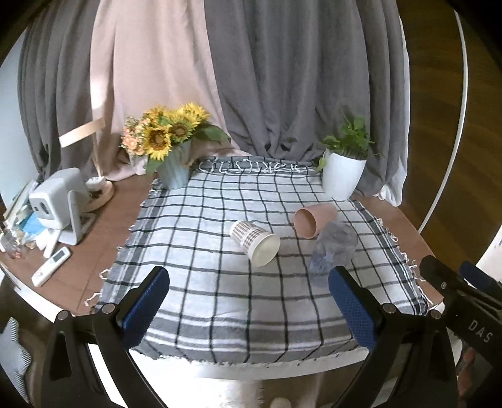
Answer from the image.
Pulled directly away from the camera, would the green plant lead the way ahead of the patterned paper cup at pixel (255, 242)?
Yes.
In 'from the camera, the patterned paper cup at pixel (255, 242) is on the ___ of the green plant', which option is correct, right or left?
Left.
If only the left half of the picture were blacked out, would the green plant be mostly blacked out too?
No.
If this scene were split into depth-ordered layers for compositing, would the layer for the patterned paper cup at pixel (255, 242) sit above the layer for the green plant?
Yes.
